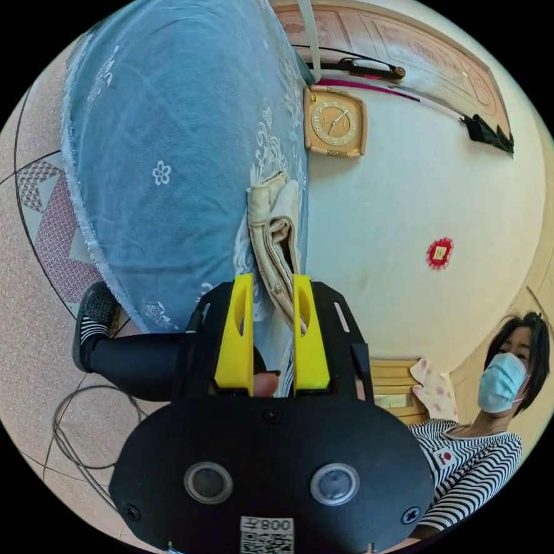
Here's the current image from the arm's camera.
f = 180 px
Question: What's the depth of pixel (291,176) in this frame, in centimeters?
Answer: ~72 centimeters.

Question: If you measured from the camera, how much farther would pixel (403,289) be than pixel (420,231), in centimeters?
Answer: ~40 centimeters.

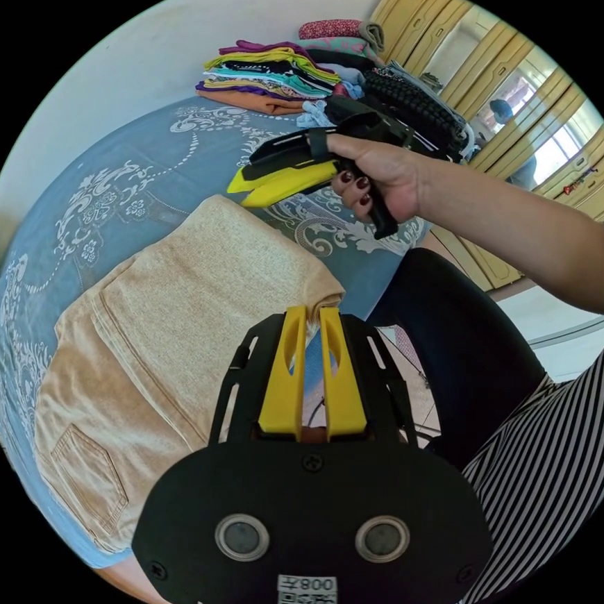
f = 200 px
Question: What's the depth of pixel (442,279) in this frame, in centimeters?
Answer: ~35 centimeters.

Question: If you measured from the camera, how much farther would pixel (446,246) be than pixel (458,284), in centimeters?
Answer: ~134 centimeters.

